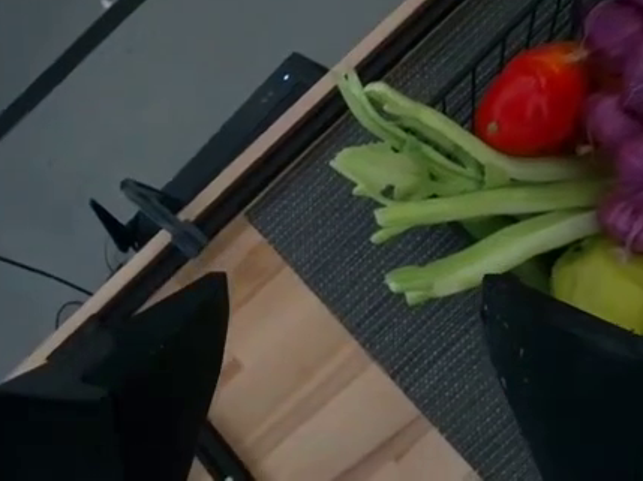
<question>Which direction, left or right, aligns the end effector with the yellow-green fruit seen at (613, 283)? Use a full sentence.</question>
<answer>Horizontally, the yellow-green fruit seen at (613, 283) is offset from the gripper to the right.</answer>
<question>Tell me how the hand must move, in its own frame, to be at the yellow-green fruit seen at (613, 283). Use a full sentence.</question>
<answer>Measured from the fingertips in the gripper's frame, the yellow-green fruit seen at (613, 283) lies 17.4 cm right, 8.8 cm down and 17.4 cm forward.</answer>
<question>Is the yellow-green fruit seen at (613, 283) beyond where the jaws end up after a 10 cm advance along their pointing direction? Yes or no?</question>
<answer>Yes.</answer>
